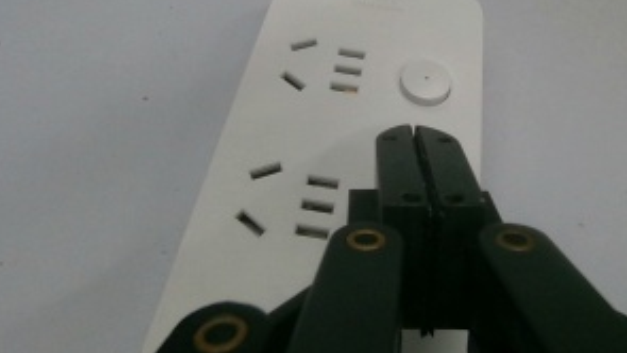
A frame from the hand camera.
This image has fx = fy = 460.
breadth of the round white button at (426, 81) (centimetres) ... 1.5
